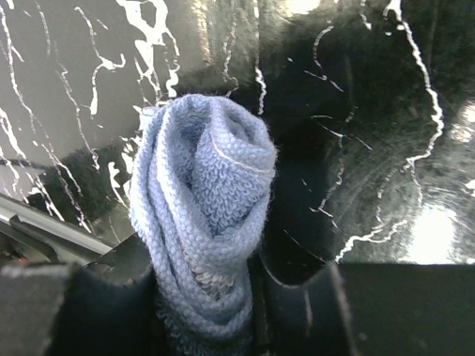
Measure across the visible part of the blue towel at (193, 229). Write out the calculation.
Physical size ≈ 3.2 cm
Edge pixels: (131, 221), (259, 239)
Size in the image = √((259 - 131)² + (239 - 221)²) = 129 px
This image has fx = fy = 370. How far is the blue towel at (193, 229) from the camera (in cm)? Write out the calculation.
Distance = focal length · physical size / size in the image = 370 · 3.2 / 129 = 9.2 cm
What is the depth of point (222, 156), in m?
0.089
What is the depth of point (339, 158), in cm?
13.7
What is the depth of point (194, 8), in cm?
13.5
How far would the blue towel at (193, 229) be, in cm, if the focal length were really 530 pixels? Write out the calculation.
Distance = focal length · physical size / size in the image = 530 · 3.2 / 129 = 13.1 cm
